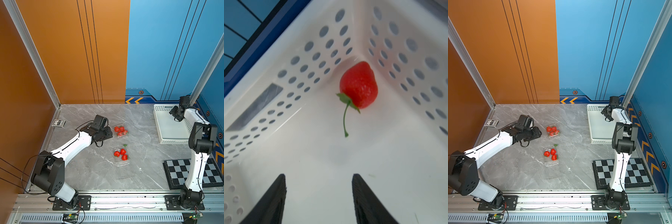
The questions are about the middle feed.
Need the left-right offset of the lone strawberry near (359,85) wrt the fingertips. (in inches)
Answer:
1.4 inches right.
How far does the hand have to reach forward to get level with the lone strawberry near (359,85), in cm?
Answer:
5.3 centimeters.
